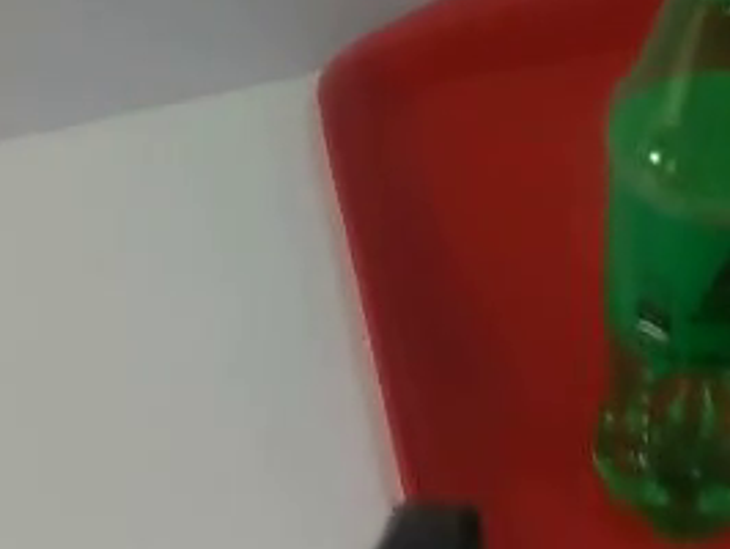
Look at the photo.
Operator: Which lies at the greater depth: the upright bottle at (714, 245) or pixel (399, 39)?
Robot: Pixel (399, 39)
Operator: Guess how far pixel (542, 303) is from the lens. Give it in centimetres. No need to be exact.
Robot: 62 centimeters
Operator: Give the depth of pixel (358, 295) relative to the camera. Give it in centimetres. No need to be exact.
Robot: 61 centimeters
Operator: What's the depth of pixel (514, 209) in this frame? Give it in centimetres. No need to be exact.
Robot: 65 centimeters
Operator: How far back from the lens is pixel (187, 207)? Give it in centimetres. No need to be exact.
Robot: 67 centimeters
